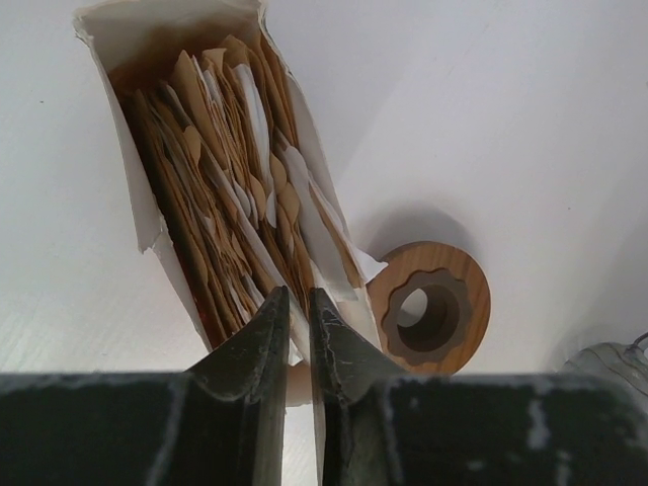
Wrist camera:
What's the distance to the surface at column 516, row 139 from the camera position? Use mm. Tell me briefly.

The distance from the camera to the surface at column 516, row 139 is 320 mm.

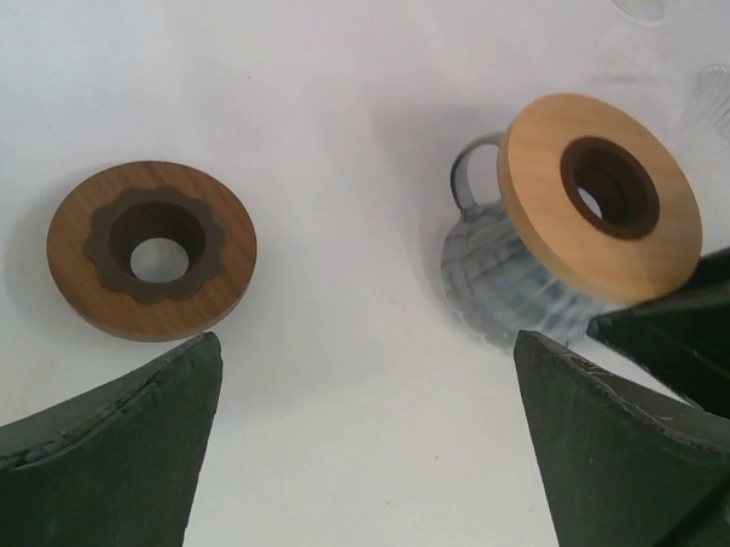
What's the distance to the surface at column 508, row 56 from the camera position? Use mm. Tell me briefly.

The distance from the camera to the surface at column 508, row 56 is 461 mm.

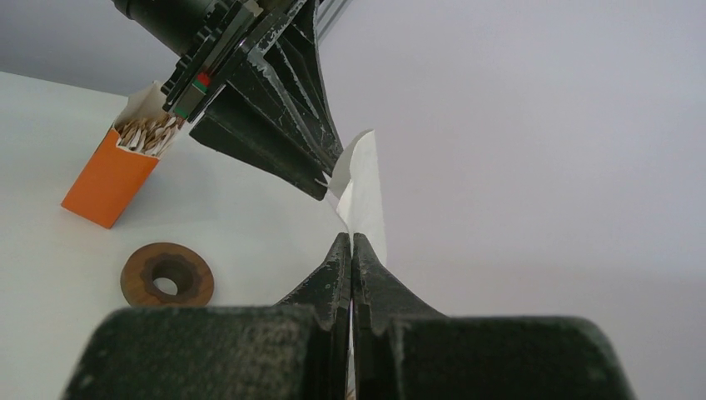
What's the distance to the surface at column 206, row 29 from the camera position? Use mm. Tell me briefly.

The distance from the camera to the surface at column 206, row 29 is 163 mm.

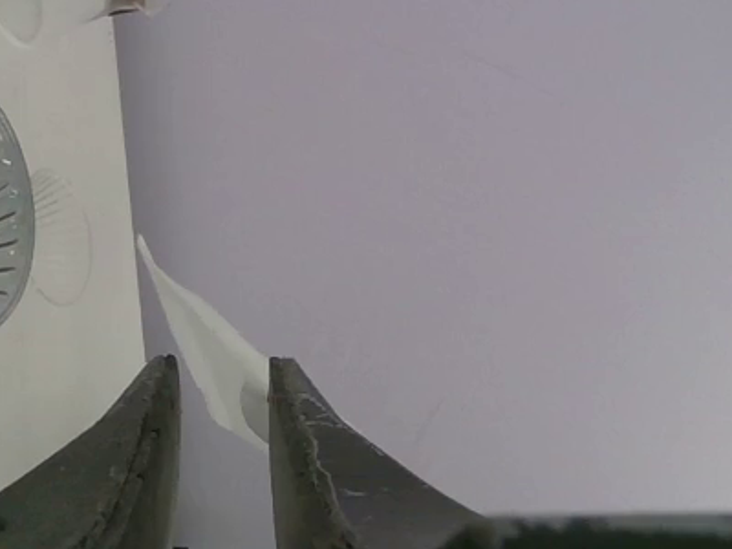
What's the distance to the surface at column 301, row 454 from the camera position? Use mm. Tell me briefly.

The distance from the camera to the surface at column 301, row 454 is 94 mm.

